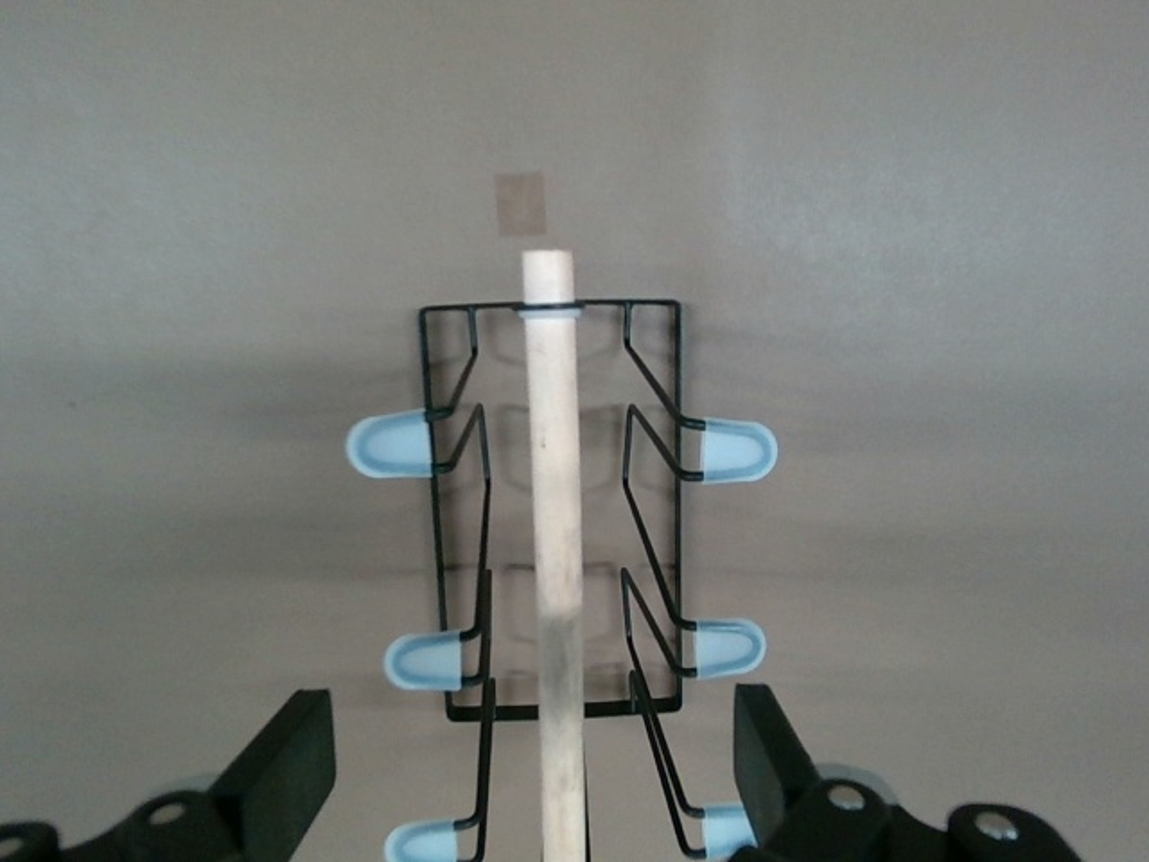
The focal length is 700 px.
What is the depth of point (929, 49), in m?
0.34
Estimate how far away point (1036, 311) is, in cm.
36.1
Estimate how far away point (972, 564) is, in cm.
38.7
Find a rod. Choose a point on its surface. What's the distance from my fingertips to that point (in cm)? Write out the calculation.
Where the fingertips would meet: at (536, 701), depth ≈ 16.4 cm
Rod: at (548, 270), depth ≈ 17.9 cm
Forward = object depth − fingertip depth = 17.9 − 16.4 = 1.5 cm
Right of the fingertips ≈ 0.2 cm
Down from the fingertips ≈ -10.6 cm
Total distance = √(forward² + right² + down²) = √(1.5² + 0.2² + (-10.6)²) = 10.7 cm
